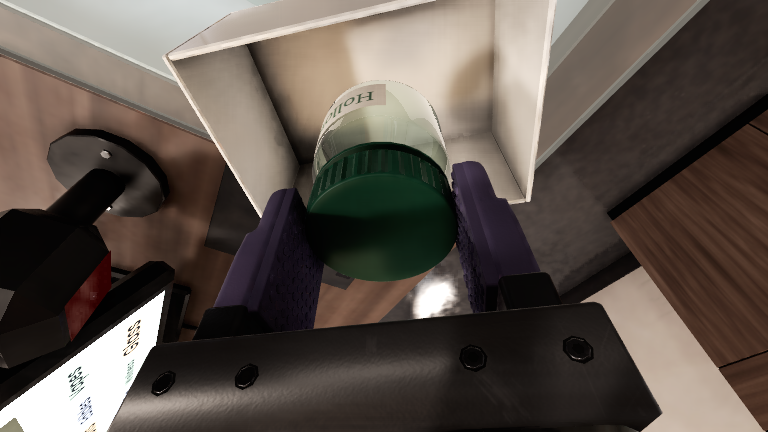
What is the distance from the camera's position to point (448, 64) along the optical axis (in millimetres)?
231

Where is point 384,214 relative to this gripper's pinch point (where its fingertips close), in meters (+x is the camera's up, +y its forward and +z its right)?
(-0.001, -0.017, 0.001)

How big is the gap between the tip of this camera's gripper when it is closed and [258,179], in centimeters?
11.5

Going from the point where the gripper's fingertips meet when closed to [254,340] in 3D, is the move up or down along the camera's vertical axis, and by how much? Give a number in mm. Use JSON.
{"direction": "down", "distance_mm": 27}

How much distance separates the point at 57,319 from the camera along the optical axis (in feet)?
0.641

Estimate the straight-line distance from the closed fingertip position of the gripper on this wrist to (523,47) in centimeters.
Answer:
11.8

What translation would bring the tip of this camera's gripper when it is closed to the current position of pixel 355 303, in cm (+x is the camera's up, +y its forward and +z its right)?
(-11.8, 30.7, -3.7)

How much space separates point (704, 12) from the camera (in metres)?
1.078

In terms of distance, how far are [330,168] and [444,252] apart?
0.054 m

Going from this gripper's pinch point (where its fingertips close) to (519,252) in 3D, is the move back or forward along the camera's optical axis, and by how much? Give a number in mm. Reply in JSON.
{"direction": "back", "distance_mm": 50}

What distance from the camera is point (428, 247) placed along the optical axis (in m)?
0.126

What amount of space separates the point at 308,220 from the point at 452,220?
0.051 meters

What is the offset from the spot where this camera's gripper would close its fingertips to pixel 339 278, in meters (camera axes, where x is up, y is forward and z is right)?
(-0.077, 0.267, -0.053)

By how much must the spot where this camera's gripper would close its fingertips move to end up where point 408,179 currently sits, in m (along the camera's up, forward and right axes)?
(0.010, -0.027, 0.009)

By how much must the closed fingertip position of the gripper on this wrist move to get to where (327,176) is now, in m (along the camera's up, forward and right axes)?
(0.013, -0.016, -0.019)

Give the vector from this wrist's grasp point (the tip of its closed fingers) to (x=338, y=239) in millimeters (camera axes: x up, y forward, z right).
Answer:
(-10, -9, -16)

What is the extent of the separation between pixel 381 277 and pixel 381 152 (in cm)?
5.5

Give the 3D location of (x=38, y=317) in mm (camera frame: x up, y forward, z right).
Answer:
(-58, 187, -196)

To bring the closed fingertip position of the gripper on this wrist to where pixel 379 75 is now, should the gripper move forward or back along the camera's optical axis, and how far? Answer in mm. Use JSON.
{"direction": "forward", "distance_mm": 105}

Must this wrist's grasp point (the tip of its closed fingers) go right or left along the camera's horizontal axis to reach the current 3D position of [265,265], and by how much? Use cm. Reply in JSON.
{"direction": "left", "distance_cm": 3.3}
